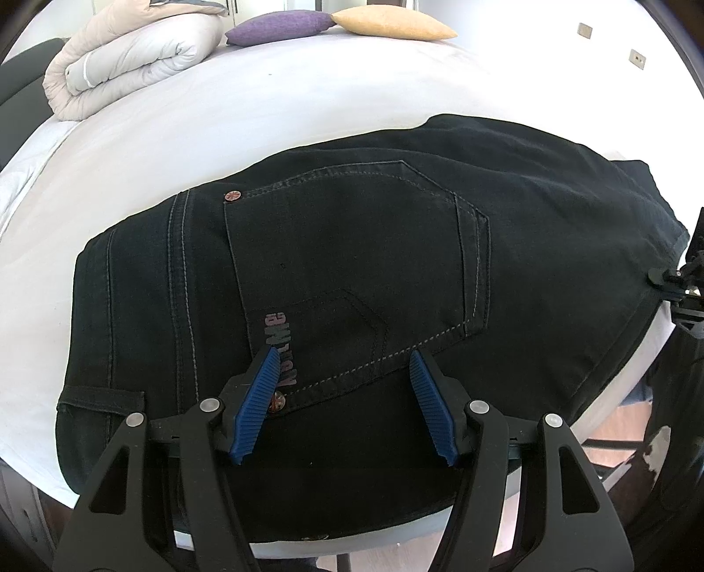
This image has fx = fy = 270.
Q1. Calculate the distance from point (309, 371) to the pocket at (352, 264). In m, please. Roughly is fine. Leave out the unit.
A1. 0.05

